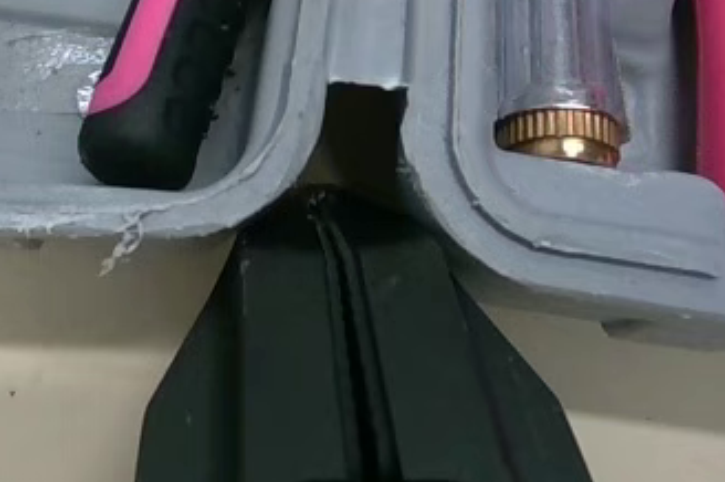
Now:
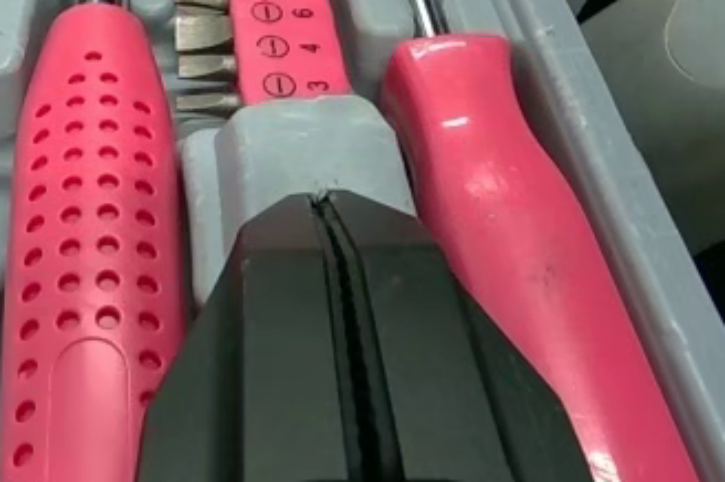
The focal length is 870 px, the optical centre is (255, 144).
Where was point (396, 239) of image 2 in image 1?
on the gripper
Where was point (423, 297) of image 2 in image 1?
on the gripper
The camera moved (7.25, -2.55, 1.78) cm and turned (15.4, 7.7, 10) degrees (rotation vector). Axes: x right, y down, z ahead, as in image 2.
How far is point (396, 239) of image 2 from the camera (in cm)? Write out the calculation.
Same point in image 1: it moves with the camera, so can't triangulate
Depth by eye ≈ 8.2 cm
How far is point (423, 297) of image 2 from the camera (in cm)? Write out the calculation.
Same point in image 1: it moves with the camera, so can't triangulate
Depth by eye ≈ 7.1 cm
